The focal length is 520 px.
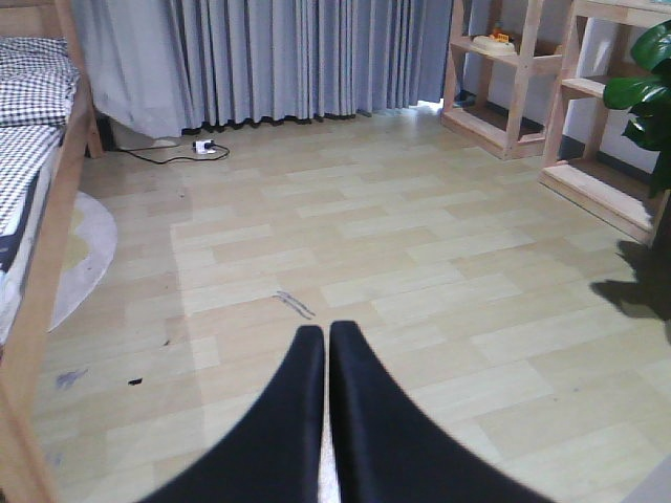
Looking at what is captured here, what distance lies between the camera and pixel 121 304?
1618mm

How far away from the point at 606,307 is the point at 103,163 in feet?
7.508

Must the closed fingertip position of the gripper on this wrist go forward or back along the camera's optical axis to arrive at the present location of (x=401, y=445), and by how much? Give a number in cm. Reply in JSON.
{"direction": "back", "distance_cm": 5.0}

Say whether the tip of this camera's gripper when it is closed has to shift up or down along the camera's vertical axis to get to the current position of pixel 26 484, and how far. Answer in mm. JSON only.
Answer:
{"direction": "down", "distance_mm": 391}

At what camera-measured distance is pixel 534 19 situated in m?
2.326

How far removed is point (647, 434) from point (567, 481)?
0.261 m

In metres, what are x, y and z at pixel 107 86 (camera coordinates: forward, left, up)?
(2.569, 1.072, 0.706)

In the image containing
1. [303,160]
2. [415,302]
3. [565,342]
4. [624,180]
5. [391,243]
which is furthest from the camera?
[303,160]

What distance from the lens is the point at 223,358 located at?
1413mm

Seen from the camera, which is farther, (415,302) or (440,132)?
(440,132)

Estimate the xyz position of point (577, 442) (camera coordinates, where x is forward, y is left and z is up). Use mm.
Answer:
(1189, -570, -483)

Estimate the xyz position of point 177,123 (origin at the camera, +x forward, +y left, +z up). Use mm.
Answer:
(2770, 786, 568)

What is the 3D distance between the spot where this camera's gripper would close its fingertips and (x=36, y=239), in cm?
124.7

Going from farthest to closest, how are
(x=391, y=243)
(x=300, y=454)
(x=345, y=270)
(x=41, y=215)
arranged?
(x=391, y=243) → (x=345, y=270) → (x=41, y=215) → (x=300, y=454)

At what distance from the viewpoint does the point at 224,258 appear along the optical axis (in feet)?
6.074

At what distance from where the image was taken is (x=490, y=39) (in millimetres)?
2718

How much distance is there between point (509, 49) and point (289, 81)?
3.959 feet

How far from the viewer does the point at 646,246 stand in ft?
6.297

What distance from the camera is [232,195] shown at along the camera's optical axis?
2.298m

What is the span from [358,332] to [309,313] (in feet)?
4.891

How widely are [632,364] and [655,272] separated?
517mm

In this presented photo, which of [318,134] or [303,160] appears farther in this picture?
[318,134]

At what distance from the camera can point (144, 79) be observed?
2.632m

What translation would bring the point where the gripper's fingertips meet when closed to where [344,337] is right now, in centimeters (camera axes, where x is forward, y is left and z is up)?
(-1.1, -0.4, 0.7)

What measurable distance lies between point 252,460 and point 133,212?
2.239 m

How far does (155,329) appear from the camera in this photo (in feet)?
4.978

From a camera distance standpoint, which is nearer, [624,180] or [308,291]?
[308,291]
